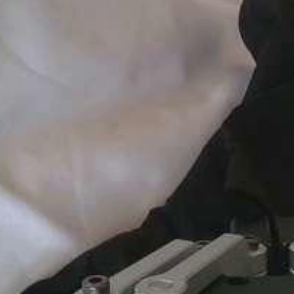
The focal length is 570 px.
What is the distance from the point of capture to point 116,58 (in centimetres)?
26.7

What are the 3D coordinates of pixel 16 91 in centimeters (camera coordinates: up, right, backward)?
(2.1, -4.8, -22.5)

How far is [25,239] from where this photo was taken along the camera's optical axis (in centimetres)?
20.6

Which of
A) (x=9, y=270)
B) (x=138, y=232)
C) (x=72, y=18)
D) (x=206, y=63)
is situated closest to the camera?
(x=9, y=270)

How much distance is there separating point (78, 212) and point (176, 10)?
5.61 inches

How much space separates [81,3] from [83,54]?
26 millimetres

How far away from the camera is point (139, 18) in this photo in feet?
0.948

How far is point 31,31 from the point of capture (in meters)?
0.235

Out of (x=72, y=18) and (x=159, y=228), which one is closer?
(x=159, y=228)

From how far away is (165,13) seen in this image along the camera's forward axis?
1.006 feet

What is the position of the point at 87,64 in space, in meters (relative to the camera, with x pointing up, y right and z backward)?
(0.036, -0.025, -0.253)

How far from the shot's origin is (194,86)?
0.996ft

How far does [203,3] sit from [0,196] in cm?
19.5

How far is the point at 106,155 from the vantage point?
9.58 inches

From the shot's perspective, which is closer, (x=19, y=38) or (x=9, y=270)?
(x=9, y=270)

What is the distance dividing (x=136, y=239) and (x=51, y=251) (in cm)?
3.1

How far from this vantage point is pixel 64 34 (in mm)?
248
